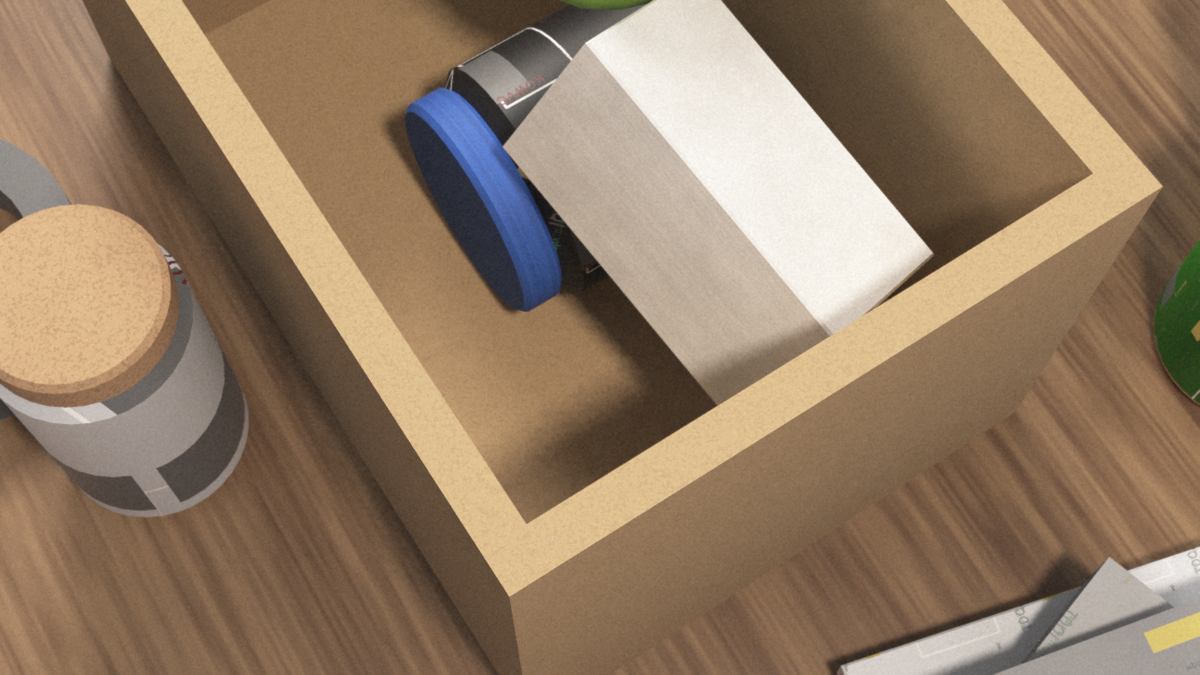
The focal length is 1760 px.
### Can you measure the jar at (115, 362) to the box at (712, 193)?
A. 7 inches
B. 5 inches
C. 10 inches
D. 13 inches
A. 7 inches

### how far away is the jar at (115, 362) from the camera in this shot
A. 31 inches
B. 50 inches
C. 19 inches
C. 19 inches

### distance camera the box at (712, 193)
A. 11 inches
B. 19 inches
B. 19 inches

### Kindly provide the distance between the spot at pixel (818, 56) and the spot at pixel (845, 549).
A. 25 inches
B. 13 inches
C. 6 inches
C. 6 inches

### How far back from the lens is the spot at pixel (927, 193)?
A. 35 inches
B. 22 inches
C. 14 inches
B. 22 inches

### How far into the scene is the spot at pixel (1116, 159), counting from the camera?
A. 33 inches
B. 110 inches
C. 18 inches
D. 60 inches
C. 18 inches

